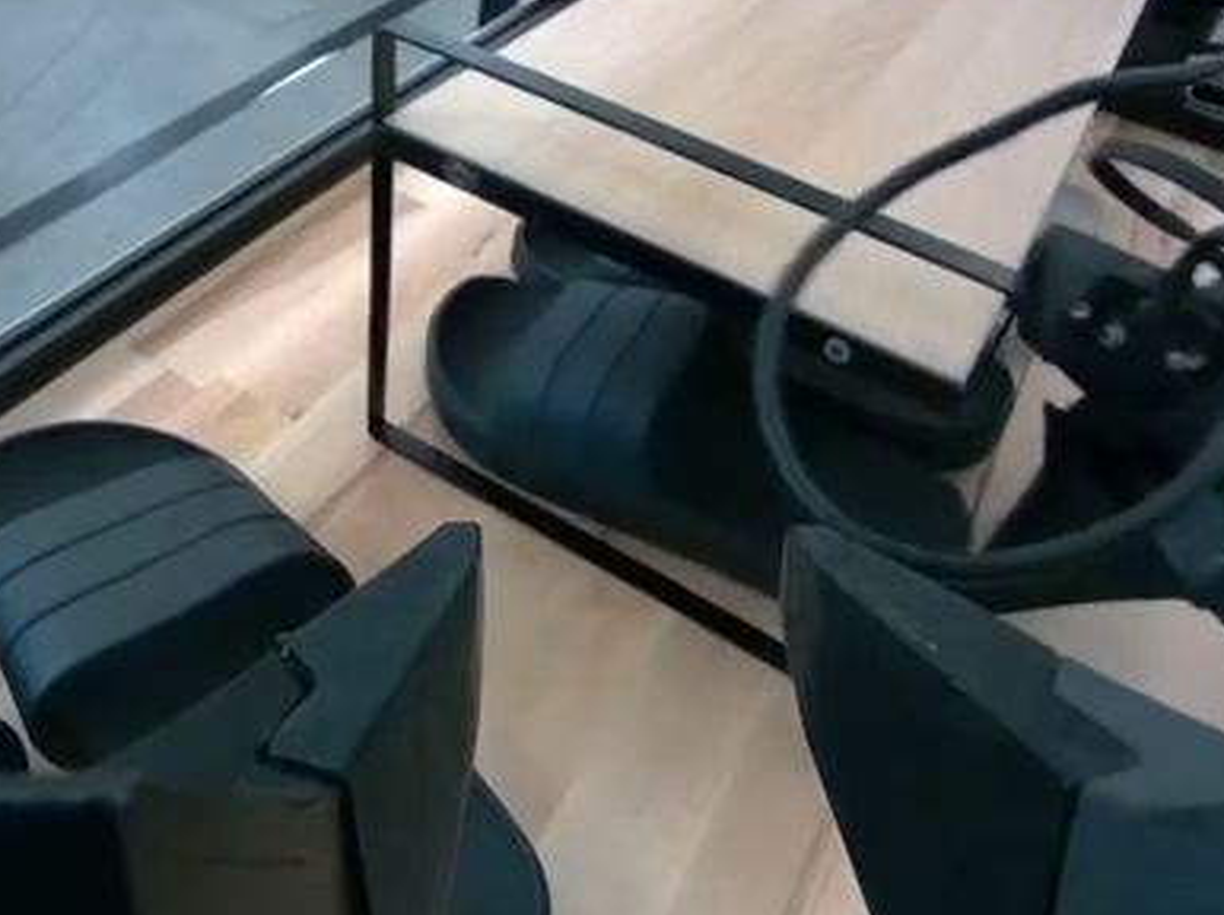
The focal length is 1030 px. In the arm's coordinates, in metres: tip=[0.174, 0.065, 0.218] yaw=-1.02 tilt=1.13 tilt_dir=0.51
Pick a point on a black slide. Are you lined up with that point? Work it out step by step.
Black slide: pixel (586, 376)
Spot straight below the gripper: below the picture
Offset right in the picture ≈ 0.023 m
Offset up in the picture ≈ 0.237 m
Picture right, in the arm's axes = (cos(yaw), sin(yaw)) = (cos(-1.02), sin(-1.02)) = (0.523, -0.852)
Picture up, in the arm's axes = (-sin(yaw), cos(yaw)) = (0.852, 0.523)
Move = offset right × picture right + offset up × picture up = 0.023 × (0.523, -0.852) + 0.237 × (0.852, 0.523) = (0.214, 0.104) m
New position = tip + move = (0.174, 0.065) + (0.214, 0.104) = (0.388, 0.169) m
Length of the move = √(0.214² + 0.104²) = 0.238 m
Lined up (within 0.02 m)? 0.238 ≥ 0.02, so no
